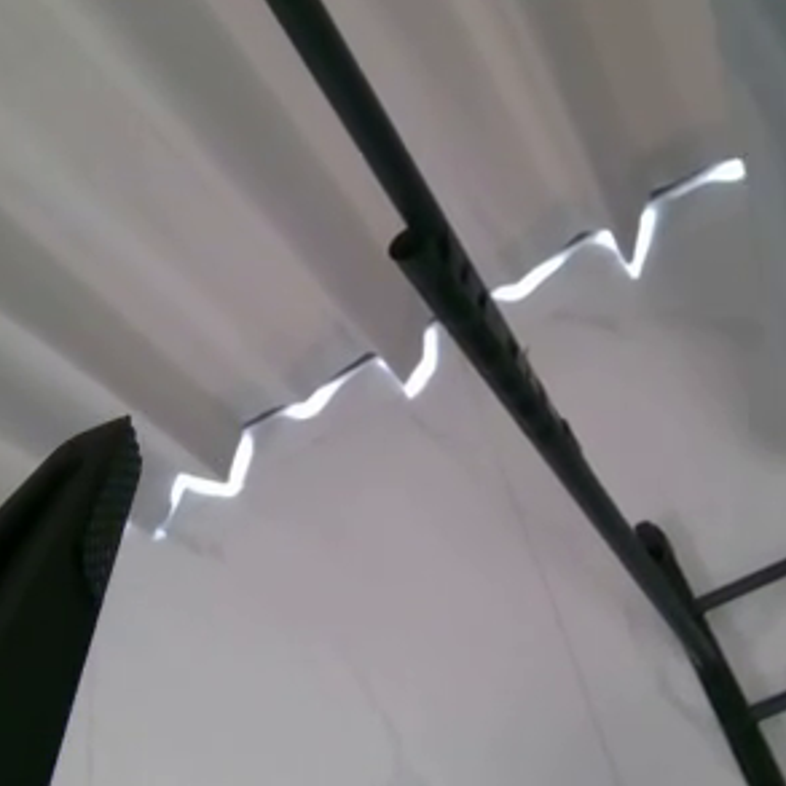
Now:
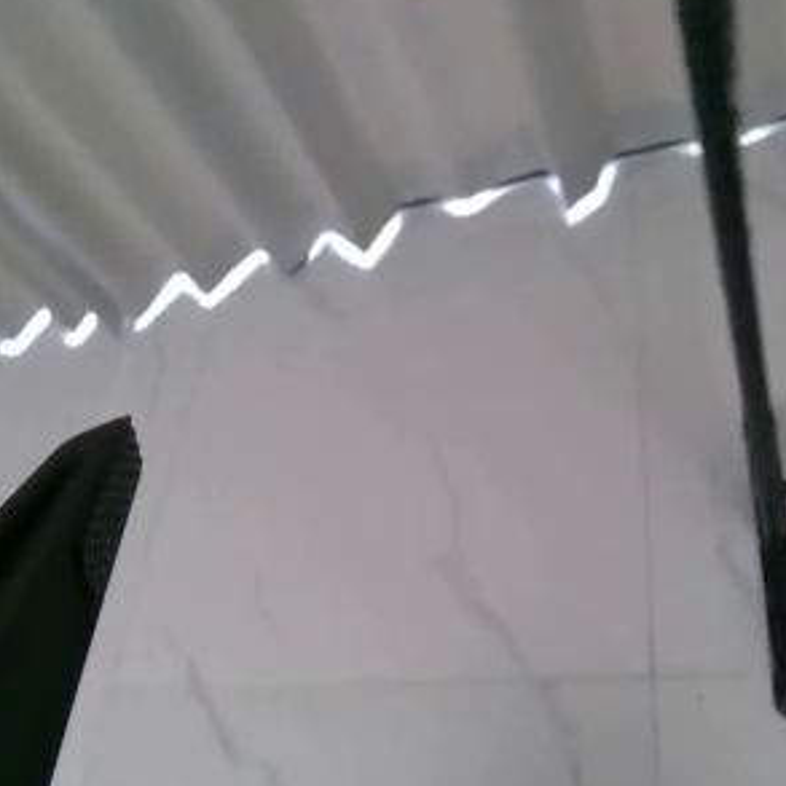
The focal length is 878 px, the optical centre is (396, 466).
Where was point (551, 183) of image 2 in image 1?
[380, 364]
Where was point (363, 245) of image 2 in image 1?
[221, 476]
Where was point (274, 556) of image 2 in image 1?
out of view
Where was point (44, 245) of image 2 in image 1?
out of view
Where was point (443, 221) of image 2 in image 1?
[291, 427]
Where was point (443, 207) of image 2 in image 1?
[287, 414]
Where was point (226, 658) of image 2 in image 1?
out of view
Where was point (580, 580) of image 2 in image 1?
[537, 763]
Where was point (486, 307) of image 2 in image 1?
[357, 502]
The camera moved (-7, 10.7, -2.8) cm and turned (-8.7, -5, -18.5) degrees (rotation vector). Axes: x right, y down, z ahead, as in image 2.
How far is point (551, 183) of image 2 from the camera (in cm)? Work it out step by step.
Match in image 1: (380, 364)
Lens distortion: small
With the camera's turn undone = (380, 364) rotated by (8.7, 5, 18.5) degrees = (512, 240)
Shift in y = 240 - 183 = 57 px
Pixels from centre = 240 - 466 = -226 px
Depth = (focal length * move down - pixels from centre * move ahead) / shift = (878 * 10.7 - (-226) * (-2.8)) / 57 = (9394.6 - 632.8) / 57 = 8761.8 / 57 = 153.7 cm
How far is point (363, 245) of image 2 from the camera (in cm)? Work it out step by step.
Match in image 1: (221, 476)
Lens distortion: small
With the camera's turn undone = (221, 476) rotated by (8.7, 5, 18.5) degrees = (324, 301)
Shift in y = 301 - 245 = 56 px
Pixels from centre = 301 - 466 = -165 px
Depth = (focal length * move down - pixels from centre * move ahead) / shift = (878 * 10.7 - (-165) * (-2.8)) / 56 = (9394.6 - 462) / 56 = 8932.6 / 56 = 159.5 cm
